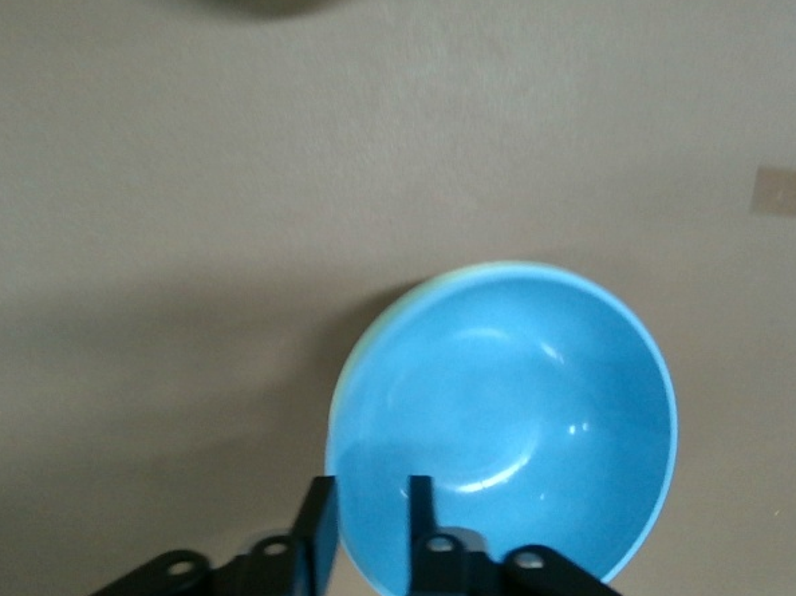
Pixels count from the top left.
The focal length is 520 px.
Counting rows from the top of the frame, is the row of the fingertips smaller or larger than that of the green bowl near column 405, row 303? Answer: larger
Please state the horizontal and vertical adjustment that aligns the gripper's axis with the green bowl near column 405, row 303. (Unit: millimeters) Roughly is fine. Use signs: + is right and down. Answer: [+10, -62]
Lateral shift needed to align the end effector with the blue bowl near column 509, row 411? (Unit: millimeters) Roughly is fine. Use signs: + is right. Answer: +57
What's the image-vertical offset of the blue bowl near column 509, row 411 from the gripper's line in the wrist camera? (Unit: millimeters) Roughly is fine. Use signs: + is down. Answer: -10
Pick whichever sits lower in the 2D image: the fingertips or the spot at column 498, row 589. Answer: the spot at column 498, row 589
